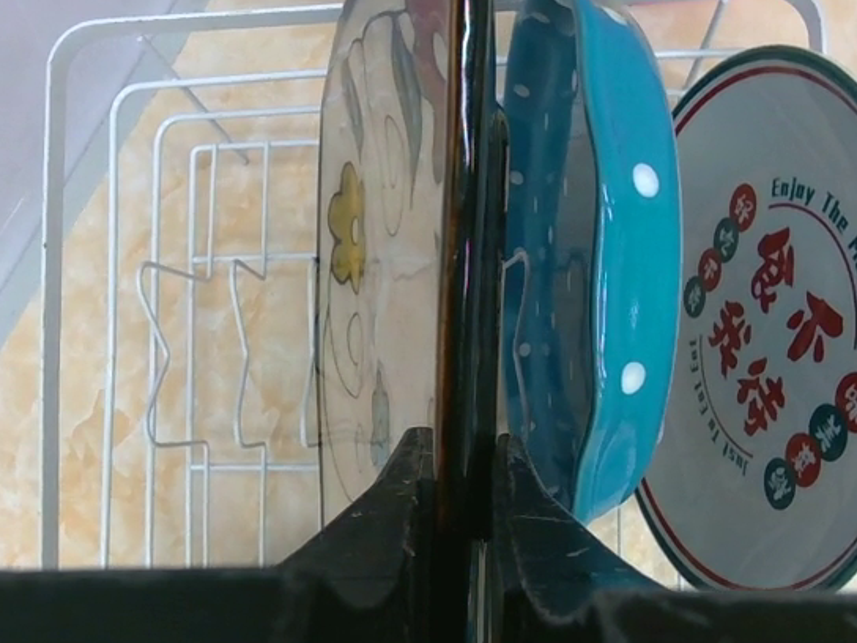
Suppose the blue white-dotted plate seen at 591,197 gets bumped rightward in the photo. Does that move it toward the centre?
no
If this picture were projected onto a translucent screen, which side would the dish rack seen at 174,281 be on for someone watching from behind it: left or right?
right
